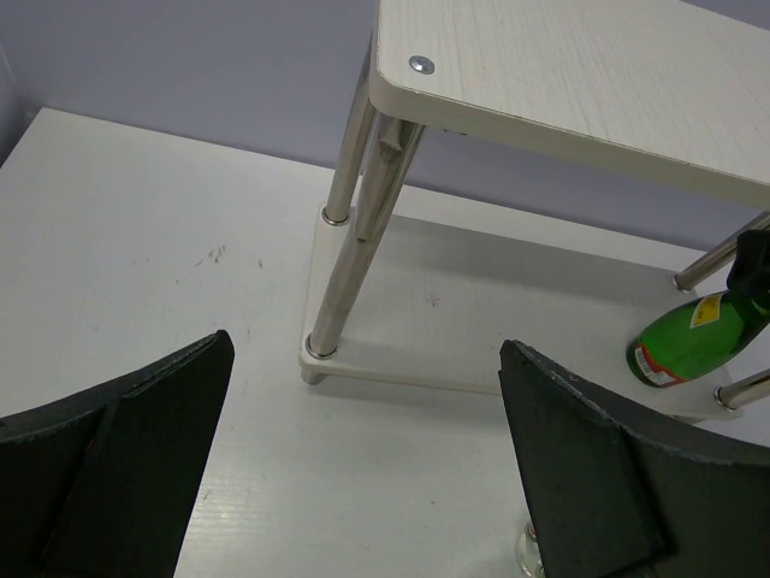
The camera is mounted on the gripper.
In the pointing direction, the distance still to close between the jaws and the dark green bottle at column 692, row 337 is 17.5 cm.
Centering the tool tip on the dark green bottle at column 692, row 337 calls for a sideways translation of 30.2 cm right.
